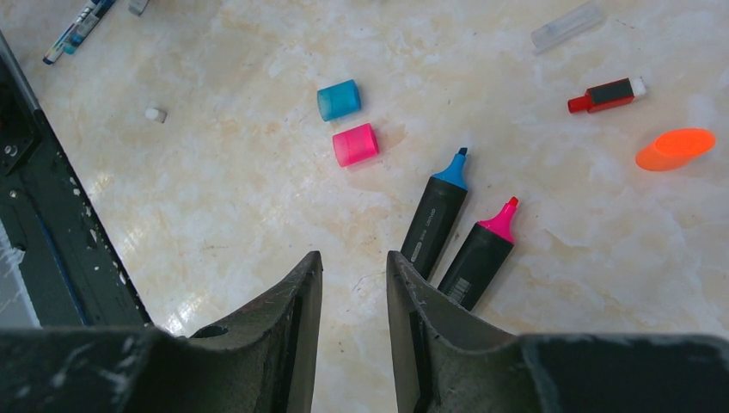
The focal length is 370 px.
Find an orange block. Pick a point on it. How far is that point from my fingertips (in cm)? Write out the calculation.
Where the fingertips would meet: at (354, 260), depth ≈ 14.9 cm
Orange block: at (679, 145), depth ≈ 19.4 cm
Forward = object depth − fingertip depth = 19.4 − 14.9 = 4.5 cm
Right of the fingertips ≈ 17.0 cm
Down from the fingertips ≈ -5.4 cm
Total distance = √(forward² + right² + down²) = √(4.5² + 17.0² + (-5.4)²) = 18.4 cm
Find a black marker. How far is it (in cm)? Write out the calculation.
Position in the image: (446, 189)
Edges: (420, 202), (455, 217)
Span in the image = √((455 − 420)² + (217 − 202)²) = 38 px
True span ≈ 2.6 cm
Distance = focal length × true span ÷ span in the image = 370 × 2.6 ÷ 38 = 25.3 cm
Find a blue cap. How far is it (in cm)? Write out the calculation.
Position in the image: (338, 98)
Edges: (319, 107), (359, 94)
Span in the image = √((359 − 319)² + (107 − 94)²) = 42 px
True span ≈ 3.3 cm
Distance = focal length × true span ÷ span in the image = 370 × 3.3 ÷ 42 = 29.1 cm
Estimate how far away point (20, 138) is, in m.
0.443
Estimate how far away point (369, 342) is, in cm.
26.9
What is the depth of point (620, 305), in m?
0.218
